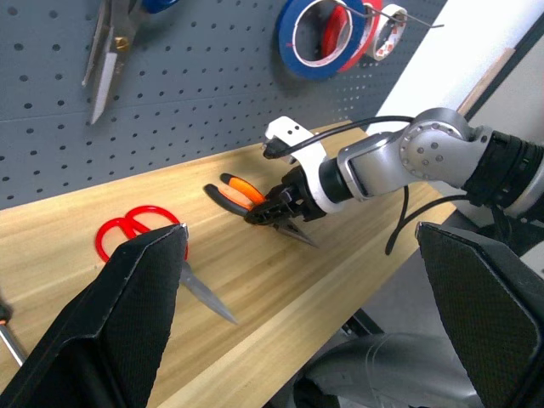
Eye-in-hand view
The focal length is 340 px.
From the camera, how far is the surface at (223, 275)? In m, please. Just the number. 0.365
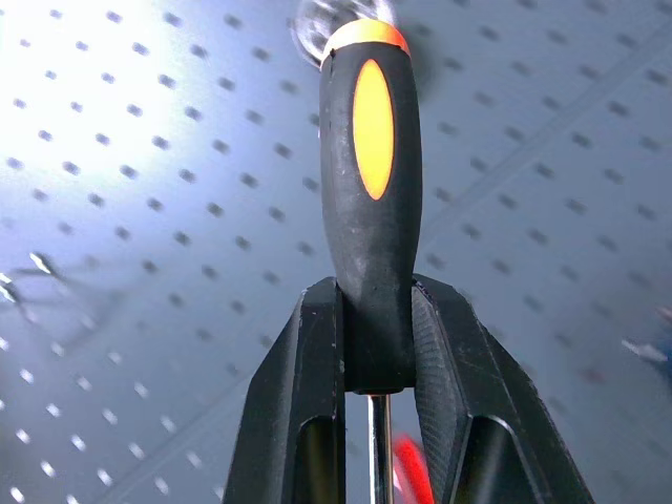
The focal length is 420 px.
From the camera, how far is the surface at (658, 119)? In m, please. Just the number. 0.243
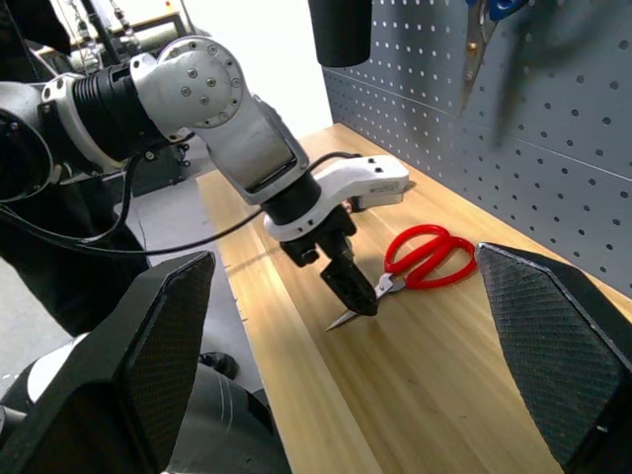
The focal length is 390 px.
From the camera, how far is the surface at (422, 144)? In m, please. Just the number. 0.508
